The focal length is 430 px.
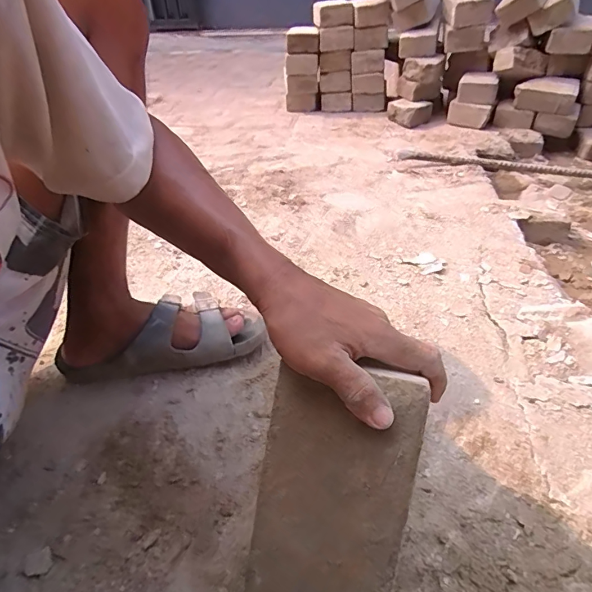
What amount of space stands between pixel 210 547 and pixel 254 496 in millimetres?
59

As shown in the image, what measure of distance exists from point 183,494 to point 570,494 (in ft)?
1.235

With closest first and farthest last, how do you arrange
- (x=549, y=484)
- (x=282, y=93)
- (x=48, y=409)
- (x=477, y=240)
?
(x=549, y=484), (x=48, y=409), (x=477, y=240), (x=282, y=93)

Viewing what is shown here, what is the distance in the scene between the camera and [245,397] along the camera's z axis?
52.4 cm

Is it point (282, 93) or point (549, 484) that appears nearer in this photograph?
point (549, 484)

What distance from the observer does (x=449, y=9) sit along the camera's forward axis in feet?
4.056

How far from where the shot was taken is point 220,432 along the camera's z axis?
0.491m

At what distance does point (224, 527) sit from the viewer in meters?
0.412

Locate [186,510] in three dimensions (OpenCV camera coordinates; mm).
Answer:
(-108, 211, 423)

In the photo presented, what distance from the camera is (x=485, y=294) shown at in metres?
0.635

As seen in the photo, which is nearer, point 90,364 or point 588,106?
point 90,364

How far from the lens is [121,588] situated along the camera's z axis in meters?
0.371

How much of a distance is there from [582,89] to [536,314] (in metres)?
0.959

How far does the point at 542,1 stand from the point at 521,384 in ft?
3.662

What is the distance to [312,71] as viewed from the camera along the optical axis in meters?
1.356

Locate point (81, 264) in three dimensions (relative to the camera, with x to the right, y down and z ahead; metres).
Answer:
(-0.249, -0.037, 0.499)

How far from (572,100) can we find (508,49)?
0.740 ft

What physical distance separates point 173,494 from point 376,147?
1034mm

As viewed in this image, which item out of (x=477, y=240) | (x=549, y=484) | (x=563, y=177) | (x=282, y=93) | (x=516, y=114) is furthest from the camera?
(x=282, y=93)

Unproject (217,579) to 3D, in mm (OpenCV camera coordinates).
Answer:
(-68, 247, 375)

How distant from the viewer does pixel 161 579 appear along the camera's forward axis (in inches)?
14.70

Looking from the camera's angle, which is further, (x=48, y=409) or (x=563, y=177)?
(x=563, y=177)

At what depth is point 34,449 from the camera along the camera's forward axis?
0.482 meters
